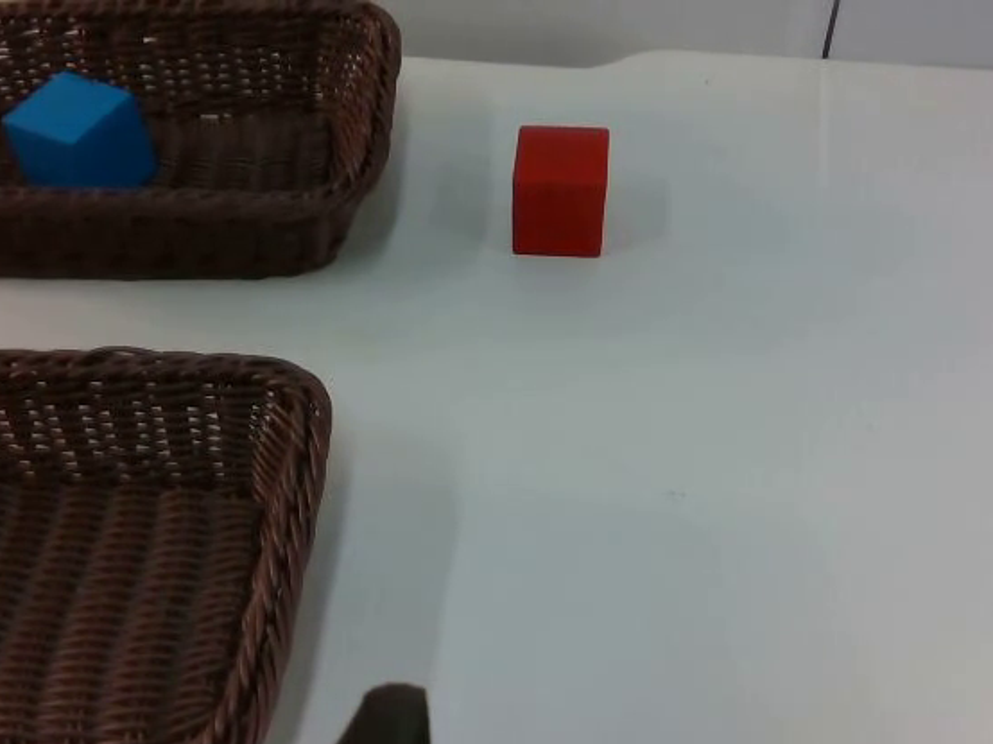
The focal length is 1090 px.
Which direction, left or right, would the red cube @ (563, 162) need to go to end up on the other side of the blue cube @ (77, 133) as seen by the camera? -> left
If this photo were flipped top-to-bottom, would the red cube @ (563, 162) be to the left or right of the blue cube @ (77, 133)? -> right
